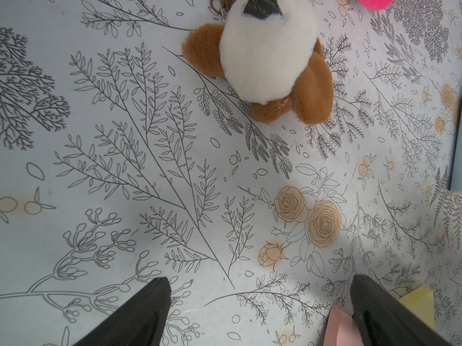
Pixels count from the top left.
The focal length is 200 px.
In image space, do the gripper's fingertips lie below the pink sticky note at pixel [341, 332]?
no

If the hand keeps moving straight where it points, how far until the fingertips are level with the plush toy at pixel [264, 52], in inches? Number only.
2.4

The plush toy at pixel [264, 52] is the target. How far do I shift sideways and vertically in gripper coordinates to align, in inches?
right 0.2; up 3.8

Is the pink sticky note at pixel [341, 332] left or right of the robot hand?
right

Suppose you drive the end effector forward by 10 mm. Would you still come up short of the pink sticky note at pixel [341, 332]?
yes

